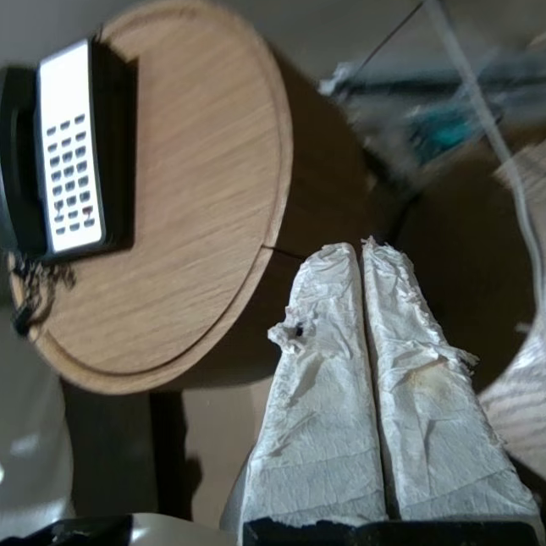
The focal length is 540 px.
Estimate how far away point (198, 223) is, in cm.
49.0
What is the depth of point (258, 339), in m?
0.50
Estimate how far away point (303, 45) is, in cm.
79.9
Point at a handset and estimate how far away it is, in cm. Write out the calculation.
Pixel: (13, 90)
Edge pixels: (6, 67), (18, 250)
Size in the image = √((18 − 6)² + (250 − 67)²) = 183 px
Actual size ≈ 18.8 cm
Distance = focal length × actual size ÷ size in the image = 540 × 18.8 ÷ 183 = 55.5 cm
